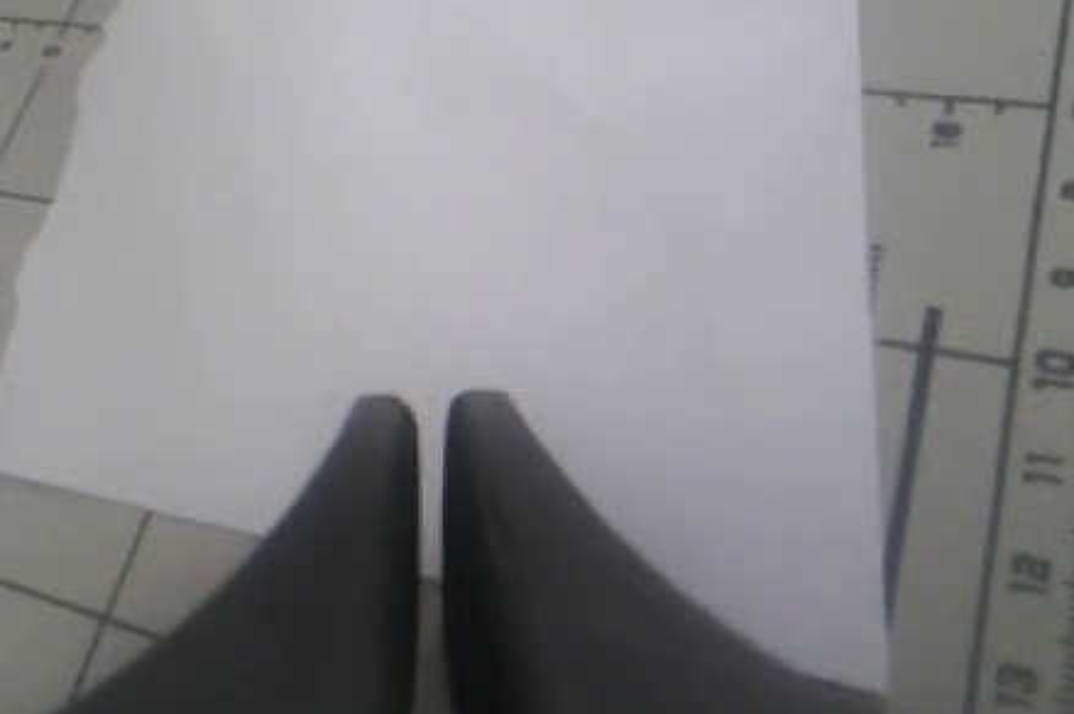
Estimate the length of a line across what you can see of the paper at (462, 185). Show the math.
Physical size ≈ 10.9 cm
Edge pixels: (64, 185), (859, 185)
Size in pixels = 859 − 64 = 795 px
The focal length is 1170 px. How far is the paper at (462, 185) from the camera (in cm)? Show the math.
Depth = focal length × physical size ÷ size in pixels = 1170 × 10.9 ÷ 795 = 16.0 cm
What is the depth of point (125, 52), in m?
0.183
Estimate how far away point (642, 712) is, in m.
0.062
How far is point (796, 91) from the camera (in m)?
0.141
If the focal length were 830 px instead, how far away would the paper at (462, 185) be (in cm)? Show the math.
Depth = focal length × physical size ÷ size in pixels = 830 × 10.9 ÷ 795 = 11.4 cm
